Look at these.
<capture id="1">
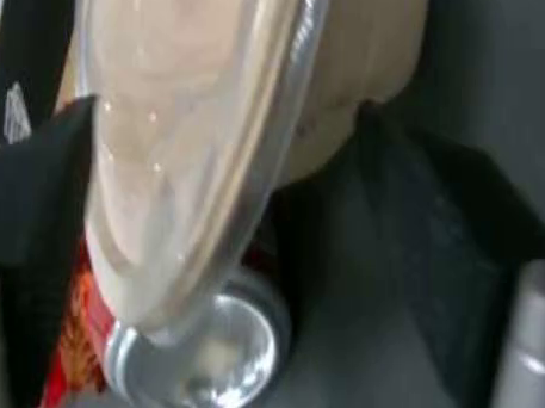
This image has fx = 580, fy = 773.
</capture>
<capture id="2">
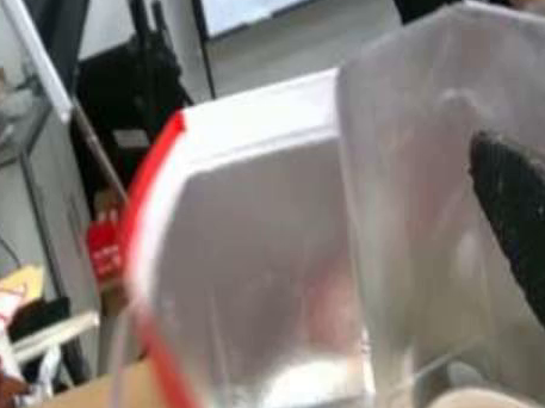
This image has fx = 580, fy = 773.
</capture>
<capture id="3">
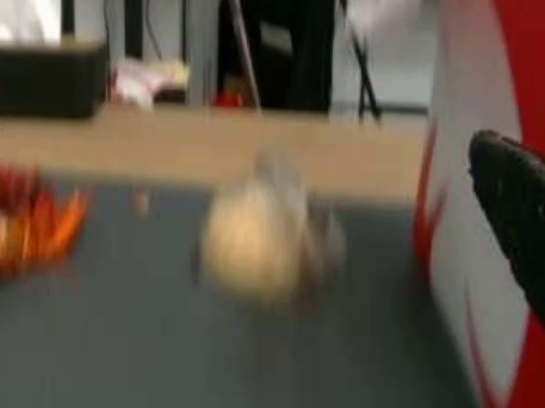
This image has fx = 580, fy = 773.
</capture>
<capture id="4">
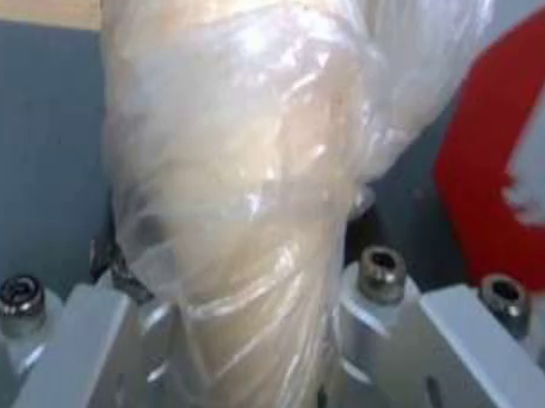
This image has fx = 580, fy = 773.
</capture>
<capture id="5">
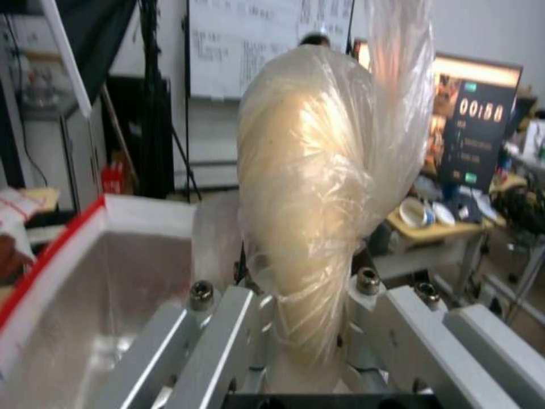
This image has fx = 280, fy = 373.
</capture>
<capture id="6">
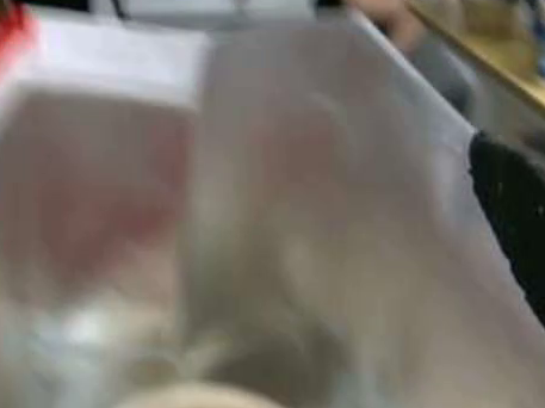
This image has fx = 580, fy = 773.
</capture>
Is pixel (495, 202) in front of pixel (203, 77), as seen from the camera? Yep
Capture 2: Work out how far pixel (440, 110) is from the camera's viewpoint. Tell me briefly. 14.5 inches from the camera.
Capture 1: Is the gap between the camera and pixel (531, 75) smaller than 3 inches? Nope
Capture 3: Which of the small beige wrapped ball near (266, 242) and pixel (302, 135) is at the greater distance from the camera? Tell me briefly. Pixel (302, 135) lies farther out.
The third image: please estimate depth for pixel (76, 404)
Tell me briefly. The depth is 12.6 inches.
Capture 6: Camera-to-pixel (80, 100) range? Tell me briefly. Pixel (80, 100) sits about 11.5 inches away.
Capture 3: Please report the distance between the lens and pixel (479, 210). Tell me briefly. Around 12.2 inches.
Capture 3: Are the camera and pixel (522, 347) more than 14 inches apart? Nope
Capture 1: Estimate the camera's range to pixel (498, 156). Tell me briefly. The depth is 5.0 inches.
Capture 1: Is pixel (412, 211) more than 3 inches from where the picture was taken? Yep
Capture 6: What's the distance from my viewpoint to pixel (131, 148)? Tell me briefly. The camera is 12.3 inches from pixel (131, 148).
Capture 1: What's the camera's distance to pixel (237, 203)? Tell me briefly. The camera is 4.6 inches from pixel (237, 203).
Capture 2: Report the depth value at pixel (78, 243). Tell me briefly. I'd say 89.9 inches.
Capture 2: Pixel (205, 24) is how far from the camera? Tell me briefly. The camera is 95.6 inches from pixel (205, 24).
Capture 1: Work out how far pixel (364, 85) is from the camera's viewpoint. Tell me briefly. Close to 5.7 inches.
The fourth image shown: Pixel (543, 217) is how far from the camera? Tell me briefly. 7.5 inches, roughly.
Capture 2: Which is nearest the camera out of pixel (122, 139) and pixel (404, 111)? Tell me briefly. Pixel (404, 111) sits closer.
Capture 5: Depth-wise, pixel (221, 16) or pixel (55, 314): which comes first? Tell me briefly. That's pixel (55, 314).
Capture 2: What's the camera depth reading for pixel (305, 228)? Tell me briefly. 14.7 inches, roughly.
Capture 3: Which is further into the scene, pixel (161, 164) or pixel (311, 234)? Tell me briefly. Pixel (161, 164).
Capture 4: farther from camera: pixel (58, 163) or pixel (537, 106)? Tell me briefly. That would be pixel (58, 163).
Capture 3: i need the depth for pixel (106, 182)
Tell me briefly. I'd estimate 22.8 inches.
